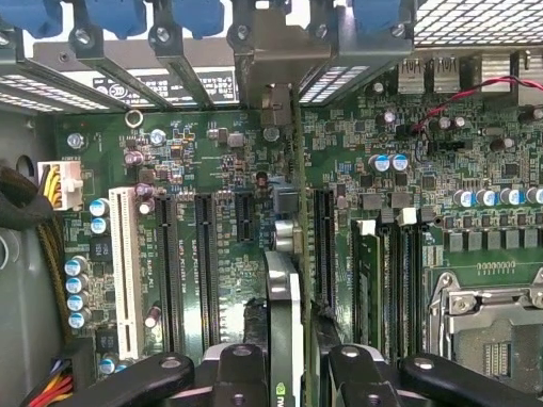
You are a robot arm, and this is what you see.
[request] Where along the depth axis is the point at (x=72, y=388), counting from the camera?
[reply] 20.1 cm.
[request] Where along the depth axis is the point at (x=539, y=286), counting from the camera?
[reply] 23.0 cm.
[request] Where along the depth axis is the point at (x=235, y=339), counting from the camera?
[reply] 22.6 cm.
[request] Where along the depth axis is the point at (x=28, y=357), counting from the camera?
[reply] 19.3 cm.
